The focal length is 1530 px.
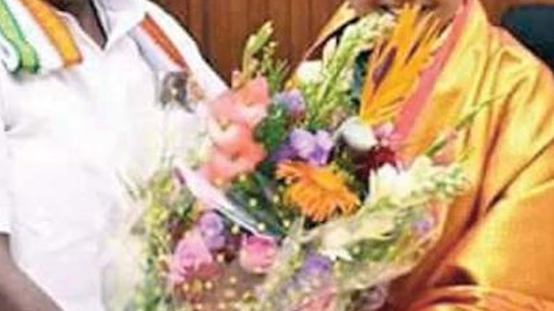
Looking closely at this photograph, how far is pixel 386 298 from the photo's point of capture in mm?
1495

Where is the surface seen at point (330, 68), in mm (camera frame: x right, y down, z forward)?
(50, -81, 1415)

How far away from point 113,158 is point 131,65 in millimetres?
196

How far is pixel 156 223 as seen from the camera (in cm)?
140

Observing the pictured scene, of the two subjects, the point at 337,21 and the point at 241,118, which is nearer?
the point at 241,118

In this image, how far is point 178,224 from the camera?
4.58ft

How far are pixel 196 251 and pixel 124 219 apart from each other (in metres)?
0.13

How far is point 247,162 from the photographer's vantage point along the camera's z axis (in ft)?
4.48

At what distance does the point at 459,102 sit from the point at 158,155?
12.6 inches

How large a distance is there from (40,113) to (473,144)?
0.50 m

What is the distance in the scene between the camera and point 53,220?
1.71 metres

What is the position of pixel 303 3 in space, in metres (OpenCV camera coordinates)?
(0.10, -0.60, 5.98)

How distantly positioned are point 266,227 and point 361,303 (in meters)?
0.14

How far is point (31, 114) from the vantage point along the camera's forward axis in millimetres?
1702

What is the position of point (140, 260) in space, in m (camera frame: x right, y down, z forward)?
(-0.13, 0.10, 1.42)

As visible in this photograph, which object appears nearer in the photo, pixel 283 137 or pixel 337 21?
pixel 283 137

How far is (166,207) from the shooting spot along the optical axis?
1.40m

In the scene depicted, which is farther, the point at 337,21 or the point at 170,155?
the point at 337,21

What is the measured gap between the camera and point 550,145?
155 cm

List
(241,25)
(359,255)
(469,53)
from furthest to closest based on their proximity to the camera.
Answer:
(241,25) → (469,53) → (359,255)

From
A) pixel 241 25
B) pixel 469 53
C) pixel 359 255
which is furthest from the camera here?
pixel 241 25

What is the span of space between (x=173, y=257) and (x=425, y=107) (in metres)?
0.31

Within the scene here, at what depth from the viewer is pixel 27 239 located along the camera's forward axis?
5.59 feet
